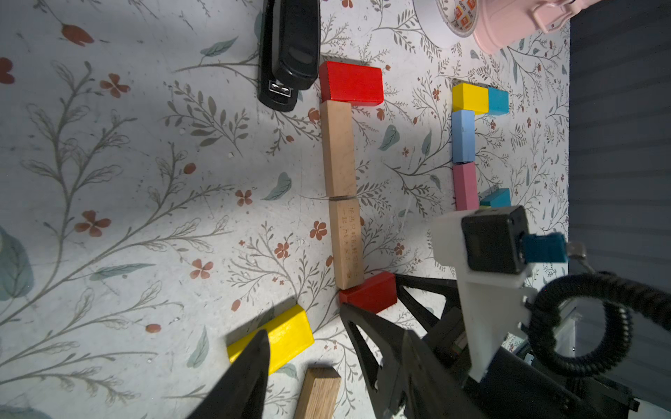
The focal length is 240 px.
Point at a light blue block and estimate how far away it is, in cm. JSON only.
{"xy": [462, 117], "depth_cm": 29.0}
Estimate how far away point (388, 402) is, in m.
0.143
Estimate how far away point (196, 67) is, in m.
0.156
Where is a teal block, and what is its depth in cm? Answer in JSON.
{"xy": [497, 199], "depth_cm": 34.4}
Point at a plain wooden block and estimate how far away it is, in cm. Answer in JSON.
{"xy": [343, 210], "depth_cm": 20.5}
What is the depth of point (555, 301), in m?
0.116
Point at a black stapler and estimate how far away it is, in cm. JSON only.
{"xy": [290, 29], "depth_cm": 14.3}
